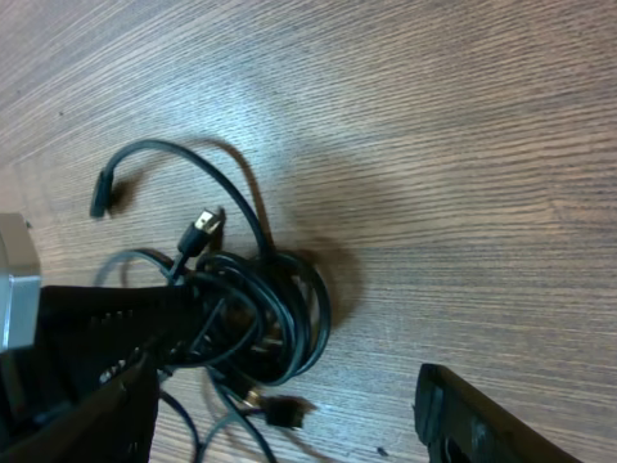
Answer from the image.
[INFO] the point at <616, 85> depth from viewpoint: 152 mm
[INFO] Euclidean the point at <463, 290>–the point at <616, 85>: 98 mm
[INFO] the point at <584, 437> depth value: 183 mm
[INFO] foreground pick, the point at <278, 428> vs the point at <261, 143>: The point at <261, 143>
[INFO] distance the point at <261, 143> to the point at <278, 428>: 183 mm
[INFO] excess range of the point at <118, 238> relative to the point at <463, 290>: 115 mm
